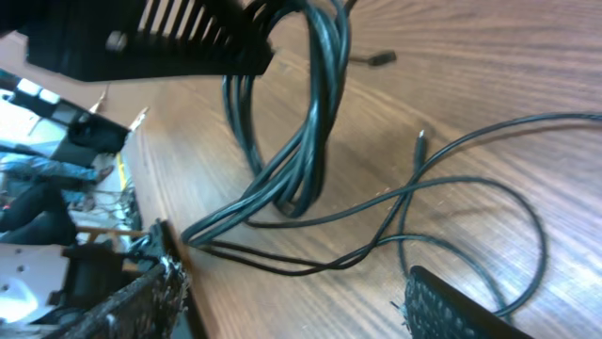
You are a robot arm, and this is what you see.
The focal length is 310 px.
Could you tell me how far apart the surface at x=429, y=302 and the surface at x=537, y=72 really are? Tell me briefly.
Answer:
It comes to 27.6 cm.
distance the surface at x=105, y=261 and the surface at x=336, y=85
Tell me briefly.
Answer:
~35.3 cm
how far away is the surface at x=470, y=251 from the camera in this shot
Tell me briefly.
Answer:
I'd say 24.2 cm.
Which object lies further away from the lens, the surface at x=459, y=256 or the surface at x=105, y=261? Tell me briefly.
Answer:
The surface at x=105, y=261 lies farther out.
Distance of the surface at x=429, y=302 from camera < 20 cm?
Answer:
yep
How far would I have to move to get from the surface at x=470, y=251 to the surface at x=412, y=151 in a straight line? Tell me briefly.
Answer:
The distance is about 10.8 cm.
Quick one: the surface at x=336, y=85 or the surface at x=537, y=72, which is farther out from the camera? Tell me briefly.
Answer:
The surface at x=537, y=72, it's more distant.
